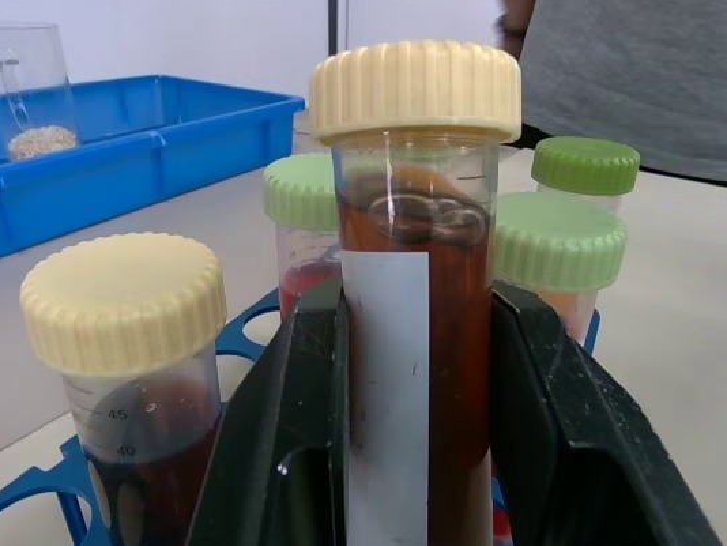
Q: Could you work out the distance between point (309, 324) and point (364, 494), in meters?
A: 0.030 meters or so.
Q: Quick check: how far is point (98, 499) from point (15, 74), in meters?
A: About 0.442 meters.
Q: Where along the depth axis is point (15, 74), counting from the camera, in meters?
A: Depth: 0.427 meters.
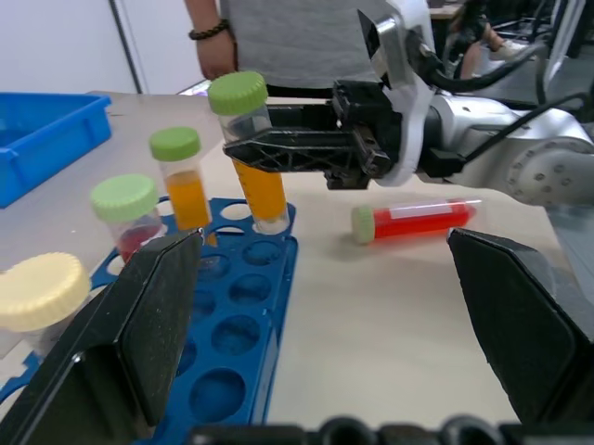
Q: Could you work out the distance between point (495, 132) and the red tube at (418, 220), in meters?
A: 0.105 meters or so.
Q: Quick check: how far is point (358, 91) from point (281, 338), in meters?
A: About 0.174 meters.
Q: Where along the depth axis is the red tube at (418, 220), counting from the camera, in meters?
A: Depth: 0.316 meters.
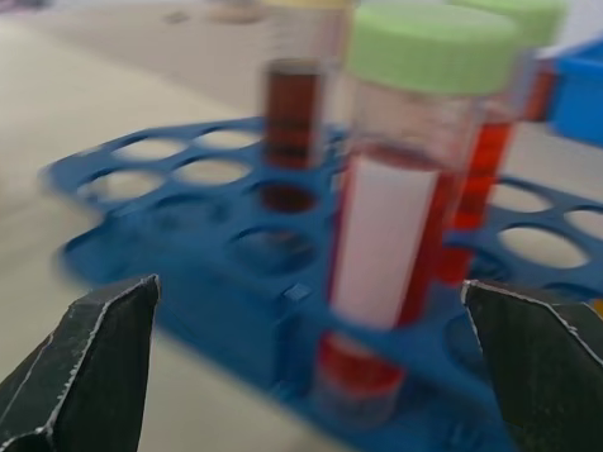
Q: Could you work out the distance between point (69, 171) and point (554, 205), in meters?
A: 0.189 meters or so.
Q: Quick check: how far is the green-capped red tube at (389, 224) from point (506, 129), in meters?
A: About 0.071 meters.
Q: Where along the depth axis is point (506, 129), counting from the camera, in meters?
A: Depth: 0.163 meters.
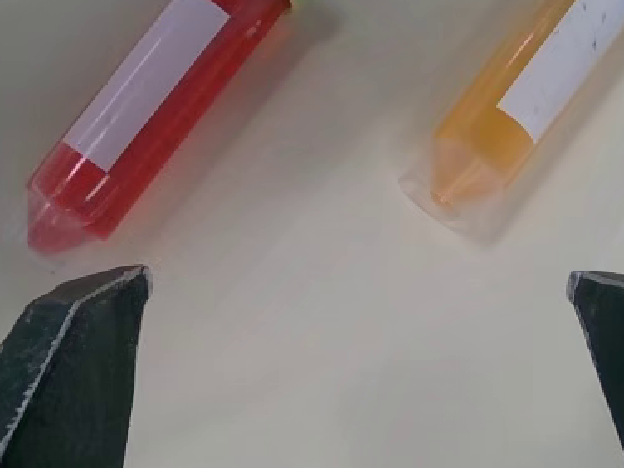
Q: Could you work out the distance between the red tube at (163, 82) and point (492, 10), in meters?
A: 0.114 meters or so.
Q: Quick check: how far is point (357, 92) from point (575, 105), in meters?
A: About 0.073 meters.
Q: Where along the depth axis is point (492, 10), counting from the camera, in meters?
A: Depth: 0.219 meters.
